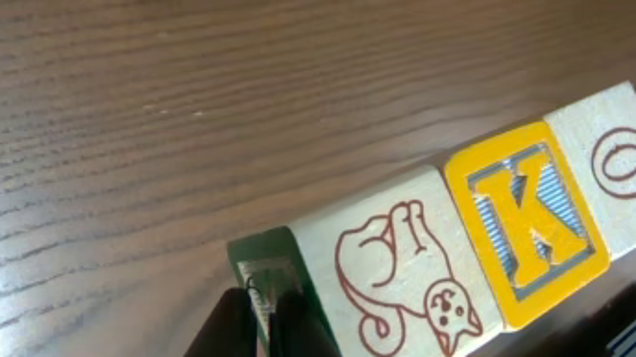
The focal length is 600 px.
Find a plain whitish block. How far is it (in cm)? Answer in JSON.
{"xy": [607, 141], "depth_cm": 11.5}
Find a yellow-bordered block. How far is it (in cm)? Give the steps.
Pixel: (529, 224)
Edges: (493, 137), (561, 298)
Size in pixels = sqrt((561 - 493)^2 + (298 - 137)^2) = 175 px
Real size ≈ 3.0 cm
Distance from the camera = focal length * real size / size in pixels = 600 * 3.0 / 175 = 10.3 cm
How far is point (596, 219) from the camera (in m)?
0.110
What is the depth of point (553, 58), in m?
0.334
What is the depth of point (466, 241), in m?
0.100
